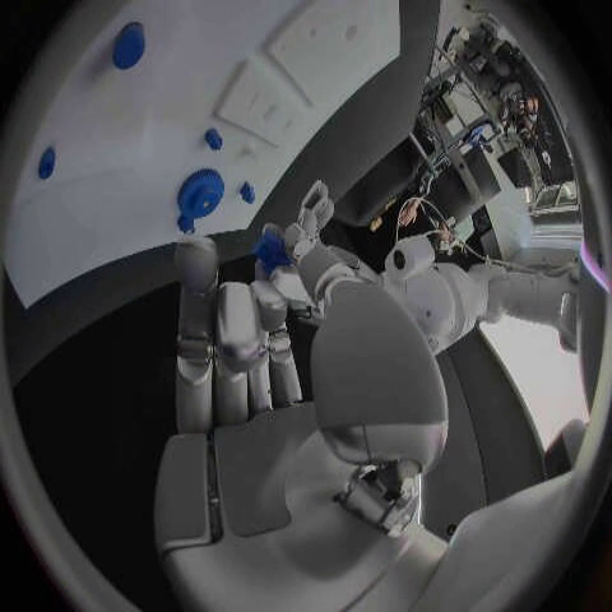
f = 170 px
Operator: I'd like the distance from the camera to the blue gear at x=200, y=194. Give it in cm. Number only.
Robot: 16.1
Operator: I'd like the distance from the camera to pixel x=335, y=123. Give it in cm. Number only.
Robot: 22.7
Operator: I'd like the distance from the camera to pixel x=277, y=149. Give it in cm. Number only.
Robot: 20.7
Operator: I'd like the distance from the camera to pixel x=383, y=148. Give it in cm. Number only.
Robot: 42.2
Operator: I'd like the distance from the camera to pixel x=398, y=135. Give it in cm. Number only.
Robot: 38.4
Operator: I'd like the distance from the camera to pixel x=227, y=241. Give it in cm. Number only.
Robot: 34.1
